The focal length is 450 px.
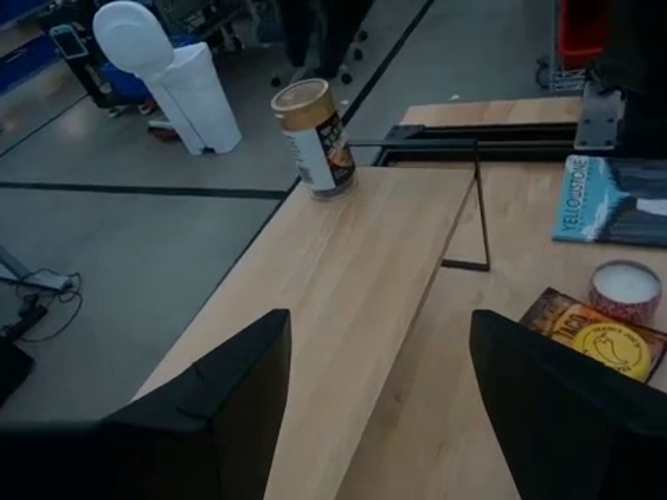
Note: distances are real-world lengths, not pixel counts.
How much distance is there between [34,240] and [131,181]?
66.3 cm

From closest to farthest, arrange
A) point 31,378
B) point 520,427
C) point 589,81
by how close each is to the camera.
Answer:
1. point 520,427
2. point 589,81
3. point 31,378

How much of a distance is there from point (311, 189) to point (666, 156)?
1.544 feet

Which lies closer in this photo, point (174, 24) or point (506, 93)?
point (506, 93)

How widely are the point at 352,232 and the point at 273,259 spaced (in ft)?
0.269

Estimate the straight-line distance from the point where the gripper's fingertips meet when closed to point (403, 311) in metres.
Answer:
0.245

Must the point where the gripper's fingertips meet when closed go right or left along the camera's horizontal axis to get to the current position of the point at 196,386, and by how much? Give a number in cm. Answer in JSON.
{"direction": "left", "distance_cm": 3.3}

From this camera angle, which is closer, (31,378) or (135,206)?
(31,378)

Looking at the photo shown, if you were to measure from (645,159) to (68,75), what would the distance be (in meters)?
5.848

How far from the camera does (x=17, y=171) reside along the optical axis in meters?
3.695

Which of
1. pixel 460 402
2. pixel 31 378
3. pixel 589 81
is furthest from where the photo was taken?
pixel 31 378

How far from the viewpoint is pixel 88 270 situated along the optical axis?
2301 mm

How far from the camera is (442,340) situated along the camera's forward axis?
488 millimetres

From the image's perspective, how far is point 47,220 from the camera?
286.7cm

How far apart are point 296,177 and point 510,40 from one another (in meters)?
1.748

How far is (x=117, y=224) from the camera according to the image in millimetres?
2554

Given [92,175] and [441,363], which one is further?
[92,175]

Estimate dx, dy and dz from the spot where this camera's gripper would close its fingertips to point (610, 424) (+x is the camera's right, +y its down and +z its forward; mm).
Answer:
(25, 3, -50)

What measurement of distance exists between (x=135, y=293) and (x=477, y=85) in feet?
7.072

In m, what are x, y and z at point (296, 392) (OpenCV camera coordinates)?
(-0.027, 0.103, 0.325)

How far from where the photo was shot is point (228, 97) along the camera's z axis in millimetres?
3484

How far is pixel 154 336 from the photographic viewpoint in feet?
5.848

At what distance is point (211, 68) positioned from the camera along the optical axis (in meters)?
2.653

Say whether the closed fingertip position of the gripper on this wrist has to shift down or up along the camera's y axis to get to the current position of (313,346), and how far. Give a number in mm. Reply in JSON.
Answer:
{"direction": "down", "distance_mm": 55}

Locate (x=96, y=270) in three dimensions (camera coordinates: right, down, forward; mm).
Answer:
(-1192, 102, 2275)

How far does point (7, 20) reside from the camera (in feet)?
14.809

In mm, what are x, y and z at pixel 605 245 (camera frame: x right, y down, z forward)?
(315, -6, 512)
